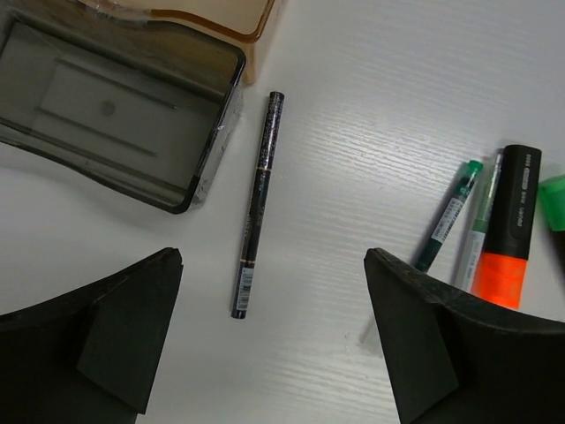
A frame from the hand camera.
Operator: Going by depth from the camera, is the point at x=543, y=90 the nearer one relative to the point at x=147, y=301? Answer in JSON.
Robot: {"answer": false}
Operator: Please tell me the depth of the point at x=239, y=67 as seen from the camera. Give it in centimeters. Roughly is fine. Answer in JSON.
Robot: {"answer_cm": 15}
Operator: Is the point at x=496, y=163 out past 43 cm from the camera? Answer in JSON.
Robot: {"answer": false}
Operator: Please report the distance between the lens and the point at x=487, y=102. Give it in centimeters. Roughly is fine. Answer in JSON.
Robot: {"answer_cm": 23}
